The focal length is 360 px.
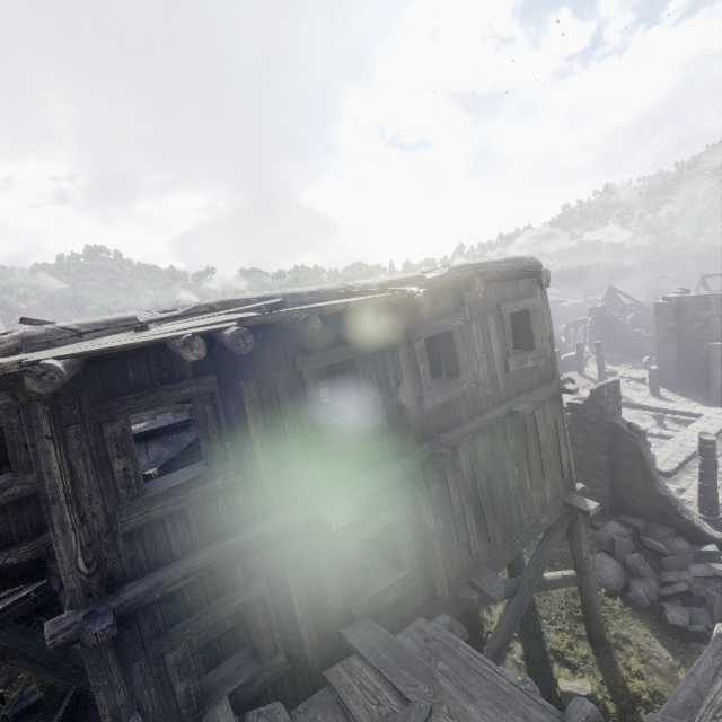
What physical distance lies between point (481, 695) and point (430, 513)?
2.68 m

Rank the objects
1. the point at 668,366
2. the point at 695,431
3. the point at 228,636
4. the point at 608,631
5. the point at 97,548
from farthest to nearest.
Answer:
the point at 668,366, the point at 695,431, the point at 608,631, the point at 228,636, the point at 97,548

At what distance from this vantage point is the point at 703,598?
997cm

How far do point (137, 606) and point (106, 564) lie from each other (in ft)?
1.84

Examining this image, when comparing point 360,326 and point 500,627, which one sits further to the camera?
point 500,627

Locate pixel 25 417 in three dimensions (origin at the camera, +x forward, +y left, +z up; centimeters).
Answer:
(360, 334, -57)

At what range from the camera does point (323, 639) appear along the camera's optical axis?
5246mm

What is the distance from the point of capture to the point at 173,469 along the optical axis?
26.8ft

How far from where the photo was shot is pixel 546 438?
8.11 meters

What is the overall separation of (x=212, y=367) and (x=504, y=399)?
570cm

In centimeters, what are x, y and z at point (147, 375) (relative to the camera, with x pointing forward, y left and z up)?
(416, 246, -16)

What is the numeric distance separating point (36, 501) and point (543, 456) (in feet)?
30.5

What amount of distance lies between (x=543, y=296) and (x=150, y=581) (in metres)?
8.58

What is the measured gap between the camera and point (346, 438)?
5.43 metres

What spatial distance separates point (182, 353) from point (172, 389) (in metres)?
1.22

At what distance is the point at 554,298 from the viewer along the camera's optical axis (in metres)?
67.6

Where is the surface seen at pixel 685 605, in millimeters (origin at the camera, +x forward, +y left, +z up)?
(10039, -9019, -6792)

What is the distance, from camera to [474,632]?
10.0 metres

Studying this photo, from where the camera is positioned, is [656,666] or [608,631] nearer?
[656,666]

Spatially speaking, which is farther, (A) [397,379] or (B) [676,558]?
(B) [676,558]

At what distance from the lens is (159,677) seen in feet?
13.6

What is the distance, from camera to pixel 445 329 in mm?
6461

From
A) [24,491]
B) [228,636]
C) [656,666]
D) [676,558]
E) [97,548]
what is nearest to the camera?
[97,548]
